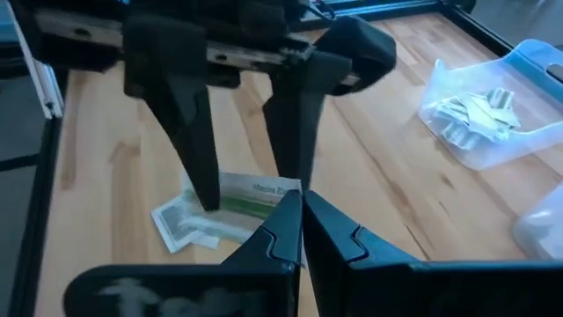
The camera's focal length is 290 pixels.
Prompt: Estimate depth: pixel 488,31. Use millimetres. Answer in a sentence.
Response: The distance from the camera to pixel 488,31 is 541 millimetres.

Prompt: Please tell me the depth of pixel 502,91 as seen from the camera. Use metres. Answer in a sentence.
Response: Pixel 502,91 lies at roughly 0.441 metres from the camera.

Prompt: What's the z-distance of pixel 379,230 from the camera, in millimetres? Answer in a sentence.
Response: The distance between the lens and pixel 379,230 is 309 millimetres.

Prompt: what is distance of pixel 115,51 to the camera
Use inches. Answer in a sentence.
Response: In this image, the depth of pixel 115,51 is roughly 5.7 inches.

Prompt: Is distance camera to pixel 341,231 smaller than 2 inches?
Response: no

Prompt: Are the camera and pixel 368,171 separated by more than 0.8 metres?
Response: no

